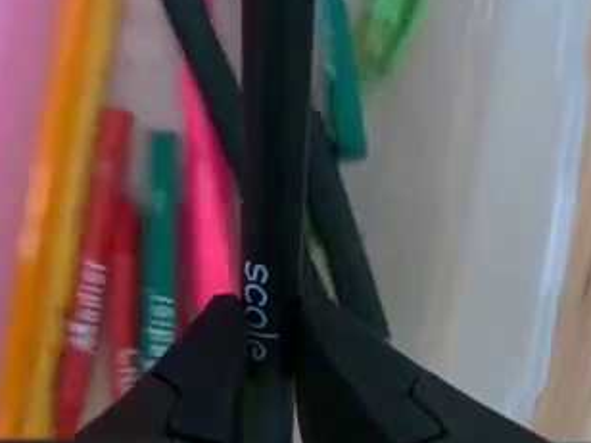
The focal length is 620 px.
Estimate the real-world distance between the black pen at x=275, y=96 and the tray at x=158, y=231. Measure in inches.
2.9

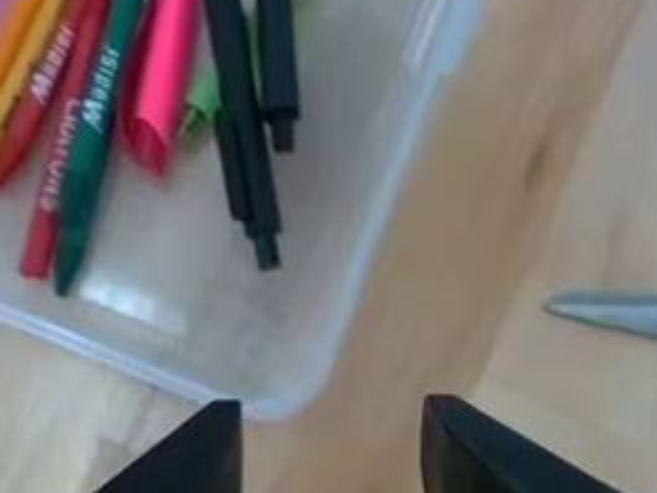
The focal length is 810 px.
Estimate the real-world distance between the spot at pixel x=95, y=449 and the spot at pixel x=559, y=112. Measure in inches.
6.3

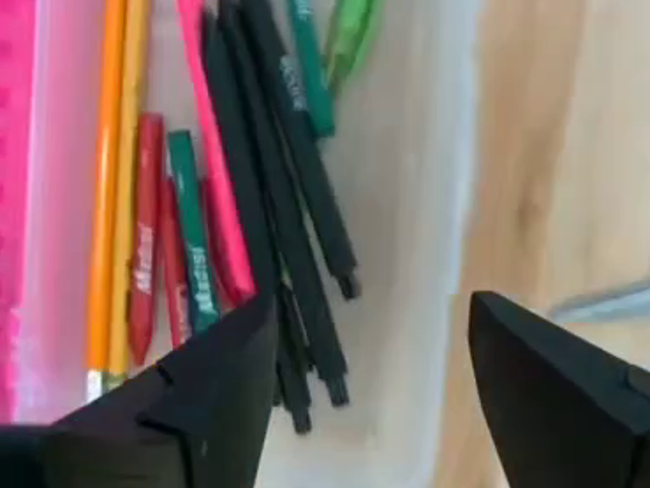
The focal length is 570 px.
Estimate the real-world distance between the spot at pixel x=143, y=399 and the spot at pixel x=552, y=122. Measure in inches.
7.4

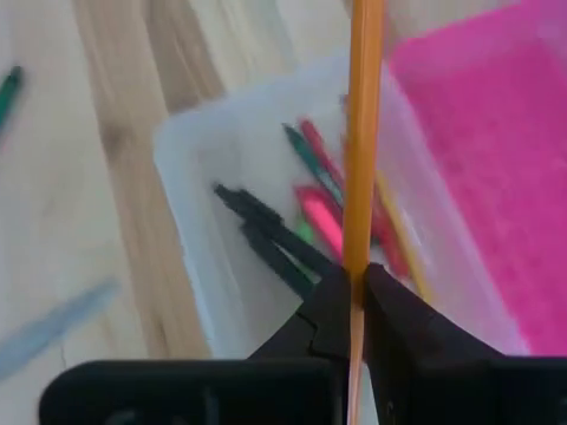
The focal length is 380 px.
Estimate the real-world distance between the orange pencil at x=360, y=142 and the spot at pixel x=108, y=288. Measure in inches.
7.3

